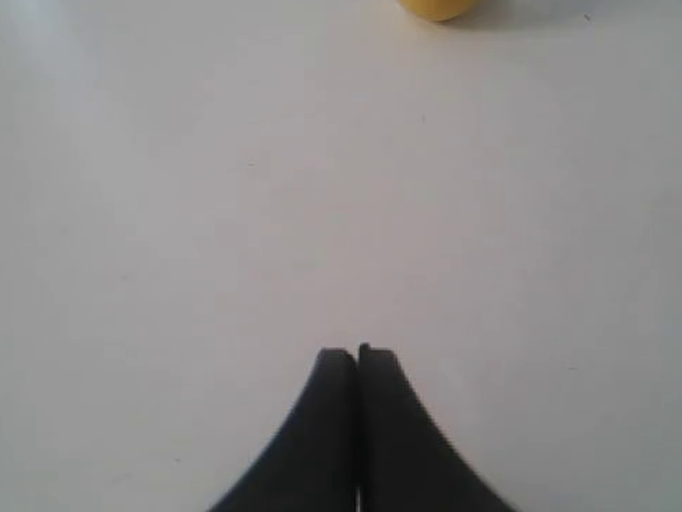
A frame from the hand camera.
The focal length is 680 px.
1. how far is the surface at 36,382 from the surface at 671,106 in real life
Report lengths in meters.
0.302 m
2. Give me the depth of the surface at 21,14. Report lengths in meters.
0.430 m
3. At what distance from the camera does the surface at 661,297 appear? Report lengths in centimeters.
25.9 cm
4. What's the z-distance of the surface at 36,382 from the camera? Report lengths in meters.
0.258 m
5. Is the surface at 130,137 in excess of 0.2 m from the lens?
yep
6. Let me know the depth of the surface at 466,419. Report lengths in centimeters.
23.5 cm
